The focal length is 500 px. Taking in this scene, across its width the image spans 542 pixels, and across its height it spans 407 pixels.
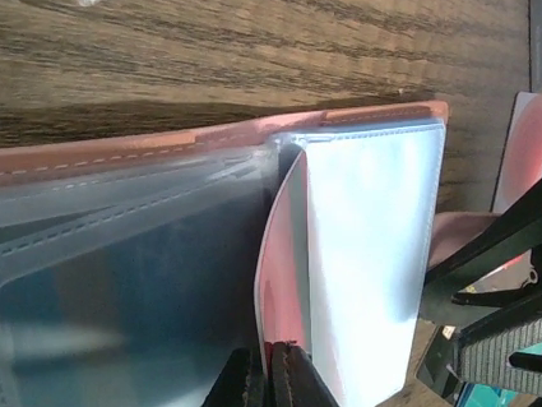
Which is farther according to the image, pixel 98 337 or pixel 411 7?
pixel 411 7

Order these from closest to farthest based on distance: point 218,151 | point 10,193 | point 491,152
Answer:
point 10,193 → point 218,151 → point 491,152

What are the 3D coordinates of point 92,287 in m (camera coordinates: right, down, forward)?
(-0.032, 0.015, 0.089)

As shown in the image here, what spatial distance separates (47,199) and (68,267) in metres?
0.012

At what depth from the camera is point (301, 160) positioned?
115 mm

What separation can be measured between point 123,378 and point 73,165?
43 mm

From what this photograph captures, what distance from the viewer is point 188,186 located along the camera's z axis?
9.8 centimetres

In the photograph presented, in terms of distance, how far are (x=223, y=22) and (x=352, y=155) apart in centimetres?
4.8

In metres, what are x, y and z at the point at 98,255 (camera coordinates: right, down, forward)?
(-0.031, 0.009, 0.088)

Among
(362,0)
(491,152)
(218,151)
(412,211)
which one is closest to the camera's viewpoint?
(218,151)

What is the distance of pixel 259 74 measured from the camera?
0.109 meters

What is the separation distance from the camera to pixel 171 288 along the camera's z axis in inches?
3.97

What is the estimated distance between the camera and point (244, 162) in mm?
107

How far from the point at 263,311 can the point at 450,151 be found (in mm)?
110

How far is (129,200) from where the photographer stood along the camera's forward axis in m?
0.090

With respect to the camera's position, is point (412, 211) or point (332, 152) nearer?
point (332, 152)

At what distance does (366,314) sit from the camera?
14.9 cm

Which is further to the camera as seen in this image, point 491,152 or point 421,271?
point 491,152

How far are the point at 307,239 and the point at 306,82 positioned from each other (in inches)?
1.49

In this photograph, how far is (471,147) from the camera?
0.191 meters

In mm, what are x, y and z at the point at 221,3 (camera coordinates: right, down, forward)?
(-10, -40, 98)

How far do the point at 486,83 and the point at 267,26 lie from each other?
114 mm

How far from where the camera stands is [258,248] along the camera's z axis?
0.116 m
